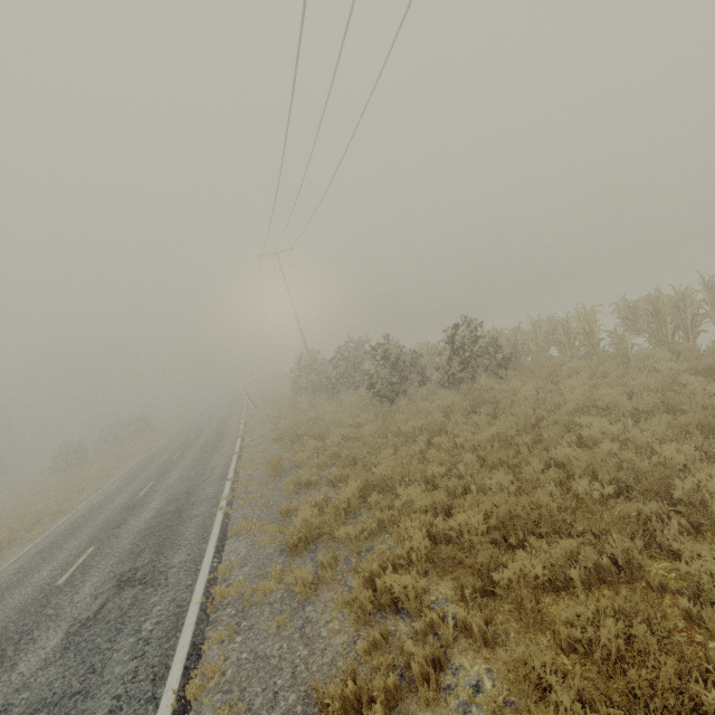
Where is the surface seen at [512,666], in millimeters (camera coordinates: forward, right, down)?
(3514, 1521, 3036)

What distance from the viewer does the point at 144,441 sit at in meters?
32.6

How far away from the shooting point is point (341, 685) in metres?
3.43

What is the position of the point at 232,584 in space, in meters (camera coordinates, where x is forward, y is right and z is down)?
(6.35, -2.21, 4.04)

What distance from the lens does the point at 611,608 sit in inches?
144

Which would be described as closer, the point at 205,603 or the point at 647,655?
the point at 647,655

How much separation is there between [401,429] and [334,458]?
2.38 metres

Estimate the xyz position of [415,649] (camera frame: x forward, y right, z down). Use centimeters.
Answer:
(371, 60, 303)

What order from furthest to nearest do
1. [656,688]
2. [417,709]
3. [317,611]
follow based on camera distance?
[317,611] → [417,709] → [656,688]

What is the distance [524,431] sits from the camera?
850cm

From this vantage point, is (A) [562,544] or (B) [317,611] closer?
(A) [562,544]

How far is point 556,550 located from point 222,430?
2315 centimetres

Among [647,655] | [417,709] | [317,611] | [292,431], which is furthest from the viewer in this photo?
[292,431]

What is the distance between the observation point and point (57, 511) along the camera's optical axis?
54.8 feet

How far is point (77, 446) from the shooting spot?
34.1 m

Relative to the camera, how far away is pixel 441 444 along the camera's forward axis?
937cm

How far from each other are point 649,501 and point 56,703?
830 cm

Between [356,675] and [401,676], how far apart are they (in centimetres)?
47

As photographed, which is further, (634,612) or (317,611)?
(317,611)
